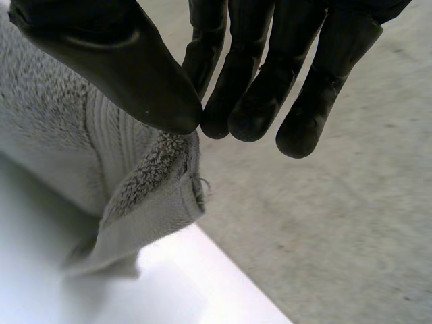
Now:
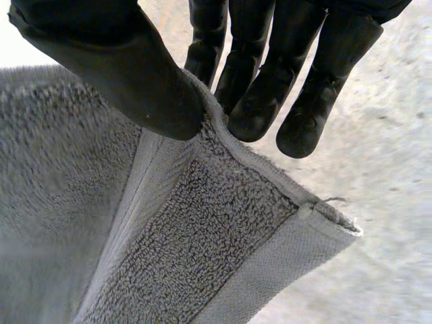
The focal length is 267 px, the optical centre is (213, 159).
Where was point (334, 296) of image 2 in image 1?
[308, 220]
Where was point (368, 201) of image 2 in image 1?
[362, 134]
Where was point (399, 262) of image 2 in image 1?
[376, 195]
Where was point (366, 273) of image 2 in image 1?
[343, 202]
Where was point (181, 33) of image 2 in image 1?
out of view
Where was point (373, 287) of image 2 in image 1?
[346, 215]
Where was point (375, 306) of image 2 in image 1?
[344, 232]
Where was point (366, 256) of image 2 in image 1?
[346, 186]
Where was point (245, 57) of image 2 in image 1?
moved
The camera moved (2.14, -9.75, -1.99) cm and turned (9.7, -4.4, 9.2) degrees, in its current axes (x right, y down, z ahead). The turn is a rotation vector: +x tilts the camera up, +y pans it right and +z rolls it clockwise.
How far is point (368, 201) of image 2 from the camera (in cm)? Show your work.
Match in image 1: (362, 134)
Lens distortion: small
With the camera's turn undone = (362, 134) rotated by (-9.7, 4.4, -9.2) degrees = (386, 153)
Disparity in y = 153 - 201 = -48 px
Pixels from centre = 153 - 159 = -6 px
Depth = (focal length × move down - pixels from centre × move ahead) / disparity = (267 × (-9.75) - (-6) × (-1.99)) / (-48) = (-2603.25 - 11.94) / (-48) = -2615.19 / (-48) = 54.5 cm
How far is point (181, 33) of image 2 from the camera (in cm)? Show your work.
Match in image 1: out of view, so can't triangulate
Depth ≈ 77.0 cm
